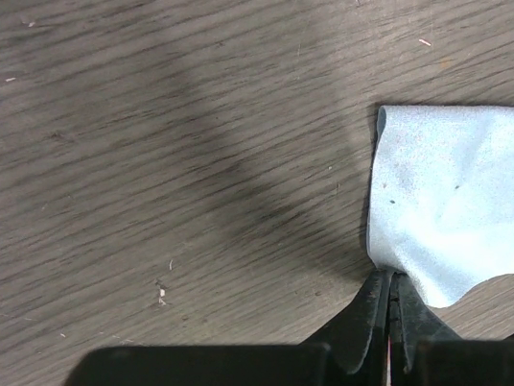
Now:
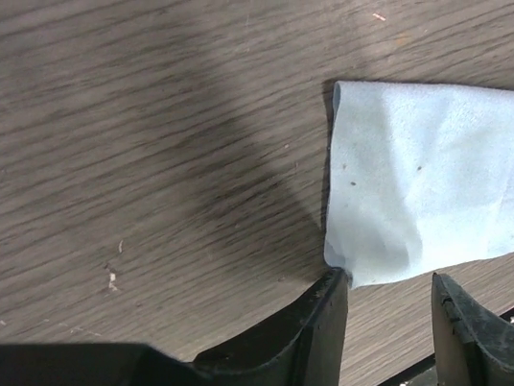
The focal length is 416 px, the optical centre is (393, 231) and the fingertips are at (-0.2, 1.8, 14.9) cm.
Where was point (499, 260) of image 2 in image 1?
out of view
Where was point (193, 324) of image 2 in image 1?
[234, 336]
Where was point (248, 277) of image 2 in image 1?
[287, 292]
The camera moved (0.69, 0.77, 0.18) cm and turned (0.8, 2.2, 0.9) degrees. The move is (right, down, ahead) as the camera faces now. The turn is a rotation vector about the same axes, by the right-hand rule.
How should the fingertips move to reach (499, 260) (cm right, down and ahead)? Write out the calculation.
Same point in image 1: out of view, so can't triangulate
Depth by eye ≈ 19.1 cm
Right of the camera = (x - centre x) · depth / focal length = (499 - 393) · 19.1 / 416 = 4.9 cm
Down from the camera = (y - centre y) · depth / focal length = (260 - 231) · 19.1 / 416 = 1.3 cm
From the fingertips = (right, down, depth) - fingertips = (4.9, 1.3, 19.1) - (-0.2, 1.8, 14.9) = (5.1, -0.5, 4.2) cm
If I closed now, would that point be between the fingertips? no
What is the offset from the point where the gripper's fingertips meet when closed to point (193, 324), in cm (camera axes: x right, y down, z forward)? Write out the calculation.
Same point in image 1: (234, 336)
Lens distortion: small
Corrected for the turn = (234, 336) rotated by (-0.8, -2.2, -0.9) degrees = (217, 347)
Disparity in x = 217 - 193 = 24 px
Pixels from centre = 217 - 393 = -176 px
Depth = (focal length · move right - pixels from centre · move ahead) / disparity = (416 · 0.69 - (-176) · 0.18) / 24 = (287.04 - (-31.68)) / 24 = 318.72 / 24 = 13.3 cm
Right of the camera = (x - centre x) · depth / focal length = (193 - 393) · 13.3 / 416 = -6.4 cm
Down from the camera = (y - centre y) · depth / focal length = (324 - 231) · 13.3 / 416 = 3.0 cm
From the fingertips = (right, down, depth) - fingertips = (-6.4, 3.0, 13.3) - (-0.2, 1.8, 14.9) = (-6.2, 1.2, -1.6) cm
If I closed now, would that point be between the fingertips? no
